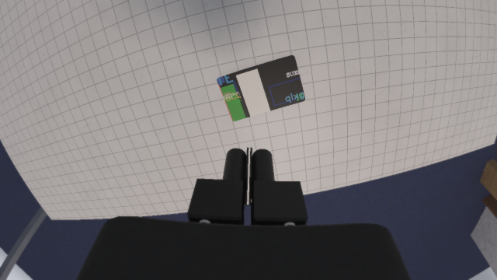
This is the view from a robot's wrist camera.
Prompt: How far does the camera sit from the spot at pixel 443,206?
Response: 165.5 cm

Prompt: In this picture, how far from the camera is the card seen at 262,88?
Response: 26.1 cm

Prompt: what is distance of the spot at pixel 1,168 to the camera
Response: 144.3 cm

Prompt: how far between the card seen at 262,88 and the spot at pixel 494,55
Response: 36.7 cm

Prompt: Which is further into the scene, the spot at pixel 456,191 or the spot at pixel 133,61?
Response: The spot at pixel 456,191

Prompt: What is the depth value of the spot at pixel 494,55?
Response: 22.3 cm

Prompt: I'm checking: the spot at pixel 189,7 further than 16 cm from the camera? Yes or no?
Response: Yes

